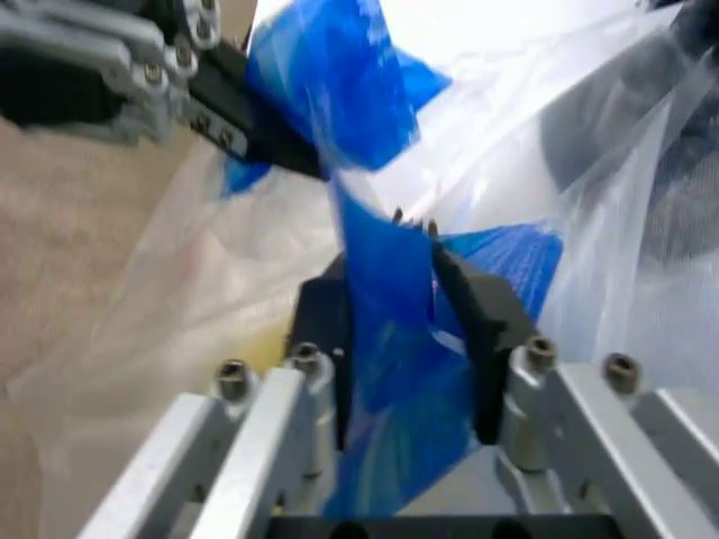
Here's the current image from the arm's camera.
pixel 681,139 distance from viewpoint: 141 mm
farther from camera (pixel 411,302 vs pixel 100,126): pixel 100,126
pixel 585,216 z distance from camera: 159 mm
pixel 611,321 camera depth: 158 mm
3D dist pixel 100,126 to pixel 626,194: 213 mm
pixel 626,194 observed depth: 151 mm
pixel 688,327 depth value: 143 mm
